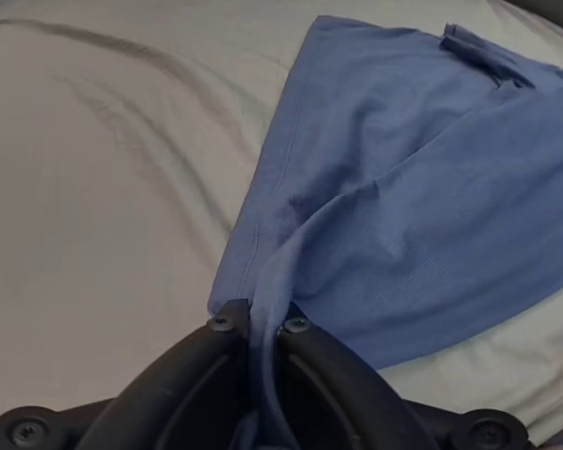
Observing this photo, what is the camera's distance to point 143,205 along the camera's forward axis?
0.594 ft

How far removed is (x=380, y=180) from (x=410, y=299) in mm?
77

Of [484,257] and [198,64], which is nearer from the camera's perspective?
[484,257]

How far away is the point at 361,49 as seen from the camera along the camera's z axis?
319 mm

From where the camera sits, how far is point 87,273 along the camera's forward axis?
152 mm

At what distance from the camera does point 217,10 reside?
1.377 feet

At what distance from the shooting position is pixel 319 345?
0.09m

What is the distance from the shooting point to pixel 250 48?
0.32m

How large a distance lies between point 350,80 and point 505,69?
224mm

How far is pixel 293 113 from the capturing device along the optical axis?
234 mm

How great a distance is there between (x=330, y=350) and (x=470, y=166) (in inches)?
7.57

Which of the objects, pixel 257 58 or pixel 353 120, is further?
pixel 257 58

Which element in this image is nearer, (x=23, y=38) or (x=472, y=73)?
(x=472, y=73)

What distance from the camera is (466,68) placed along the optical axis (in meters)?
0.31

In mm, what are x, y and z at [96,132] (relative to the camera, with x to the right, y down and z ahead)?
(-146, -68, 217)

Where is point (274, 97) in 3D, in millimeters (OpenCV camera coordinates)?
(-5, -107, 254)

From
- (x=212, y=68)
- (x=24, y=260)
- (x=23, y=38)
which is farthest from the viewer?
(x=23, y=38)

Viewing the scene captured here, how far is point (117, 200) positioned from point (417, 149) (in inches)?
8.14

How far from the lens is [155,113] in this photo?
235 millimetres

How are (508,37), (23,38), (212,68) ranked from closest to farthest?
(212,68) → (23,38) → (508,37)

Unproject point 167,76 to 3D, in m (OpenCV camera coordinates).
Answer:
(-0.111, -0.141, 0.273)

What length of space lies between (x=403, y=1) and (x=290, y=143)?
580mm

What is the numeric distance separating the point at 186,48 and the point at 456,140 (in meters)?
0.30
